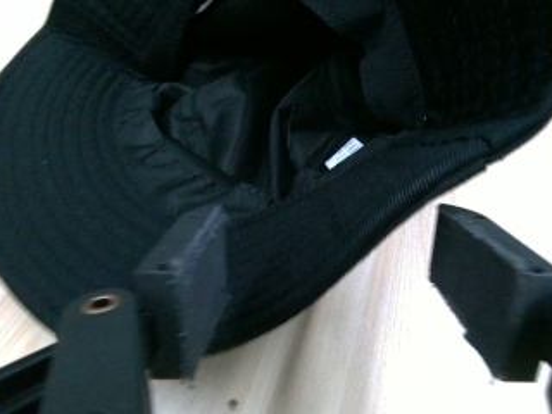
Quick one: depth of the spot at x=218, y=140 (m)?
0.247 m

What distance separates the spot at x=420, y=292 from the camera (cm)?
18.9 cm

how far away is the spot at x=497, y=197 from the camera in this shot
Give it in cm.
21.8 cm

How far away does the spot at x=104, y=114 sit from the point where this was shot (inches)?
9.9 in

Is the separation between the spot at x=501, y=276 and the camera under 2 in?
no

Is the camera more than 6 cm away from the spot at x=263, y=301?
yes

